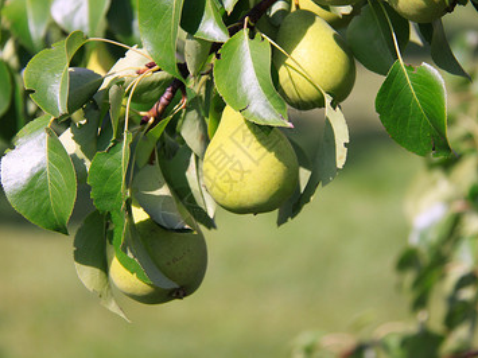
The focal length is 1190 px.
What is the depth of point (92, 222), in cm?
81.9
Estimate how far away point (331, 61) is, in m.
0.80
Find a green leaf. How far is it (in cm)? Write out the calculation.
Position in the image: (315, 154)
Opposite edges: (287, 221), (329, 104)
Apparent size = √((329 − 287)² + (221 − 104)²) = 124 px
Actual size ≈ 8.8 cm
Depth = focal length × actual size / apparent size = 1190 × 8.8 / 124 = 84.5 cm
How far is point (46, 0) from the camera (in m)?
1.10
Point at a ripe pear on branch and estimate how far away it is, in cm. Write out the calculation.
Position in the image: (249, 166)
Opposite edges: (221, 119), (275, 207)
Apparent size = √((275 − 221)² + (207 − 119)²) = 103 px
Actual size ≈ 7.0 cm
Depth = focal length × actual size / apparent size = 1190 × 7.0 / 103 = 80.9 cm
